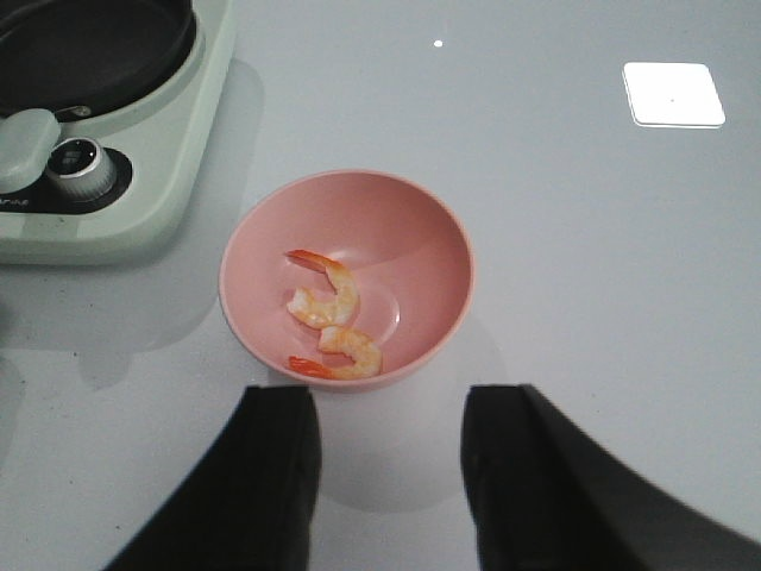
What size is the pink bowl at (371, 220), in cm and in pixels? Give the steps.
Physical size ≈ 13.1 cm
Edge pixels: (220, 280), (473, 280)
Size in pixels = 473 − 220 = 253 px
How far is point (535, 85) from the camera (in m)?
0.471
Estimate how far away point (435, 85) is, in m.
0.473
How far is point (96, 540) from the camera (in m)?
0.297
